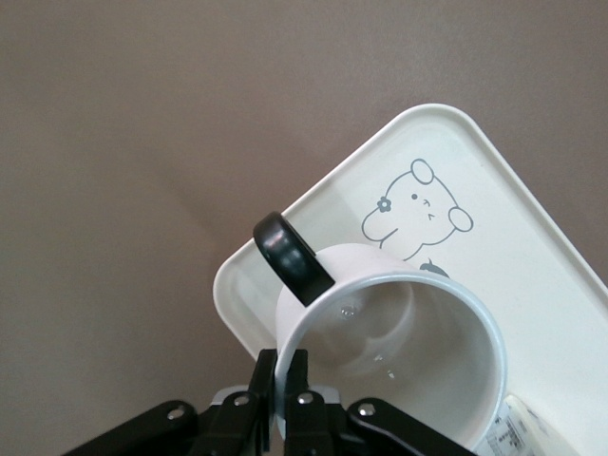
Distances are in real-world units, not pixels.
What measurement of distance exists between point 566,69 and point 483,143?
0.213 ft

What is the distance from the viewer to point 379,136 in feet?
0.778

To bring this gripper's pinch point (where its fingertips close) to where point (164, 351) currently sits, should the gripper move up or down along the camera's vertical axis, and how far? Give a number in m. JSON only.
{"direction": "down", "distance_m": 0.036}

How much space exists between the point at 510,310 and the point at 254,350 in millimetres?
185

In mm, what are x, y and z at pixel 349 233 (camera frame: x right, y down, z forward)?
(29, 1, 258)

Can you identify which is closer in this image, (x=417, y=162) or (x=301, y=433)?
(x=301, y=433)

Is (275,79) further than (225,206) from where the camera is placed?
No

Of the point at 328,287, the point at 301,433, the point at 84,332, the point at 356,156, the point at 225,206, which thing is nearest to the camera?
the point at 301,433

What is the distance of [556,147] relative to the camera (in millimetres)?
230

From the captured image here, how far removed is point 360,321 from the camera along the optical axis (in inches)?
9.13

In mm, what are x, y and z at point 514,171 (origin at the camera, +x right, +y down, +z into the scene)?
(134, -39, 236)

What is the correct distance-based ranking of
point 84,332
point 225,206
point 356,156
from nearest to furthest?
1. point 356,156
2. point 225,206
3. point 84,332

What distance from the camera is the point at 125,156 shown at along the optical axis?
28.1 centimetres

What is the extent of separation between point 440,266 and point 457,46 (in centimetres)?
14.3

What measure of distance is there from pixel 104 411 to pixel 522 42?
16.88 inches

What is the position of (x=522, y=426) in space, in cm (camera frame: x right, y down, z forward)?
(14.3, 12.9, 24.3)

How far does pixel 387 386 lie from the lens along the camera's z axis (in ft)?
0.697

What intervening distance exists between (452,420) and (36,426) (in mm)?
373

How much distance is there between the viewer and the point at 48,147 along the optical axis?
292 millimetres

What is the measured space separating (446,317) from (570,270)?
4.40 inches

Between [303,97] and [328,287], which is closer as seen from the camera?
[328,287]

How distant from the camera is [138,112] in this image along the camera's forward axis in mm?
274

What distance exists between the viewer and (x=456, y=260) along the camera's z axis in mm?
249

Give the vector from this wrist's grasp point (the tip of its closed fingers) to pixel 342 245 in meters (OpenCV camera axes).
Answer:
(0.032, -0.054, 0.062)

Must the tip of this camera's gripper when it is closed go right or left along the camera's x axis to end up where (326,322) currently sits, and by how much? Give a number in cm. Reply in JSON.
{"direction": "right", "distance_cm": 2.2}

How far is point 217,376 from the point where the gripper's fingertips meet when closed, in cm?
15.8

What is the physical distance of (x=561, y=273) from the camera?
23.8 cm
